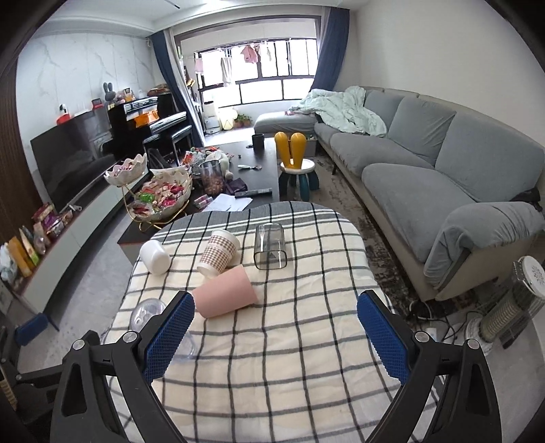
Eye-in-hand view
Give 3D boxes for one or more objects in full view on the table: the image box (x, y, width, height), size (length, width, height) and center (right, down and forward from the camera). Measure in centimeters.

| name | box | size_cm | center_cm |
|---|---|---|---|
| gray transparent glass | [254, 223, 33, 47] | [7.9, 7.1, 5.6] | [-0.7, 5.5, 44.6] |

